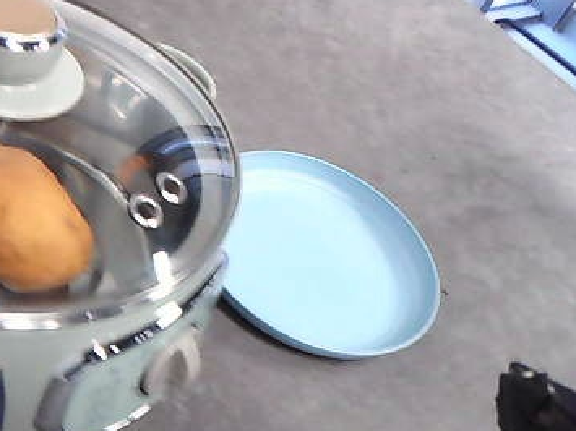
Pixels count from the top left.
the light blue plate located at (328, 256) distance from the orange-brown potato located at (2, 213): 28.0 cm
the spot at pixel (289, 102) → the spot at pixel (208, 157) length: 32.8 cm
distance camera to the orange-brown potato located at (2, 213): 35.2 cm
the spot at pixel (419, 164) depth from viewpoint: 72.4 cm
